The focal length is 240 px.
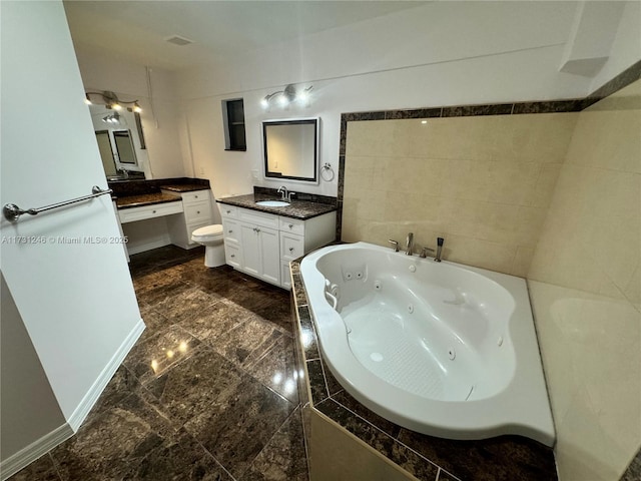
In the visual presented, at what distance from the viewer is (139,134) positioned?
3160 mm

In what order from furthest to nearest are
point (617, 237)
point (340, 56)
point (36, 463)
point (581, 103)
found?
point (340, 56)
point (581, 103)
point (36, 463)
point (617, 237)

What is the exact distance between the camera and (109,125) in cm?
296

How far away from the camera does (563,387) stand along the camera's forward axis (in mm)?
857

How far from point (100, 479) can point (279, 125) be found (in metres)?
2.83

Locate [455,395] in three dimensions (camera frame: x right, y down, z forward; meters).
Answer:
(0.76, 0.87, 1.37)

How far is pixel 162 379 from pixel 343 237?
183cm

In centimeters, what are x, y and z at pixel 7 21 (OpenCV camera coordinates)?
(-130, -91, 101)

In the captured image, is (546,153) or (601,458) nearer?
(601,458)

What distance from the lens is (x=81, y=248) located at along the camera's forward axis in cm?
138

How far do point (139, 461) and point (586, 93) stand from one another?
307 cm

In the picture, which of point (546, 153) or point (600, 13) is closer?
point (600, 13)

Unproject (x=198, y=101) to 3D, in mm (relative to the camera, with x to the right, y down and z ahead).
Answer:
(-1598, -1822, 3197)

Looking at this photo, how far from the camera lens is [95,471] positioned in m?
1.11

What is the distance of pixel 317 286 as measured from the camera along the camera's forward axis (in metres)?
1.64

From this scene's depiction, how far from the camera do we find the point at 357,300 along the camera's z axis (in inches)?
85.0

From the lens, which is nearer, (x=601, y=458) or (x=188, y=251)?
(x=601, y=458)

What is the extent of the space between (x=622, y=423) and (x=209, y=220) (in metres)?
3.98

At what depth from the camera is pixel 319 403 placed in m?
0.89

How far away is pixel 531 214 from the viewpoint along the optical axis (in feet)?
5.48

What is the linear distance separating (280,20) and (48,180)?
6.40 ft

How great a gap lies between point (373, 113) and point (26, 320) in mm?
2436

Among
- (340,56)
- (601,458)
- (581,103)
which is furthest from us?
(340,56)
